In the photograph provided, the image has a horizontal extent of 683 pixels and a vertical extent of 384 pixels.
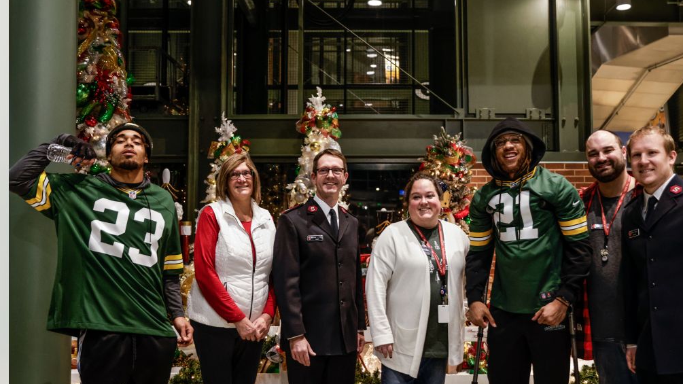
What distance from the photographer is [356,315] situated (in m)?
3.05

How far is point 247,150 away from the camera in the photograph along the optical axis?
6.79 m

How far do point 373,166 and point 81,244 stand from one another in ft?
16.8

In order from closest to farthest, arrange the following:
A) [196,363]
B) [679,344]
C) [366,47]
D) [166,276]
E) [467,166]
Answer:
[679,344], [166,276], [196,363], [467,166], [366,47]

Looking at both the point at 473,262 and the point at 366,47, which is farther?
the point at 366,47

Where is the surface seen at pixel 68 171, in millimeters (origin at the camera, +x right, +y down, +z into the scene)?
(-1283, -95, 2827)

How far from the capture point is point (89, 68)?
4903 mm

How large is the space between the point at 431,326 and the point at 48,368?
1.80 m

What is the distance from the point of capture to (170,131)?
747cm

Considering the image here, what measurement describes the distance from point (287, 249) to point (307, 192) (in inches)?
120

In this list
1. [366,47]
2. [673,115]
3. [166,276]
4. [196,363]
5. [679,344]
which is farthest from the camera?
[673,115]

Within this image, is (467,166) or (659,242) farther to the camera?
(467,166)

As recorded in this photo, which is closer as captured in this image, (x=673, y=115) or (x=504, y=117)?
(x=504, y=117)

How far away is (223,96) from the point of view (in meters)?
7.44

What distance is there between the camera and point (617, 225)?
2.86 m

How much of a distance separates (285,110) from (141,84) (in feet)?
6.71

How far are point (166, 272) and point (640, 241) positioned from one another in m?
2.22

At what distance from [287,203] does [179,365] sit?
333cm

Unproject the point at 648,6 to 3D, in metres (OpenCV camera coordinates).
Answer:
(4.67, -2.83, 8.67)

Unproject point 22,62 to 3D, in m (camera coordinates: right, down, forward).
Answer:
(-1.39, -0.56, 2.63)

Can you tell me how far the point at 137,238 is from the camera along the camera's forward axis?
2644 millimetres

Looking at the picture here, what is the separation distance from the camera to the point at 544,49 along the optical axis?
7167 millimetres

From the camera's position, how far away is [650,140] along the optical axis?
2558 millimetres
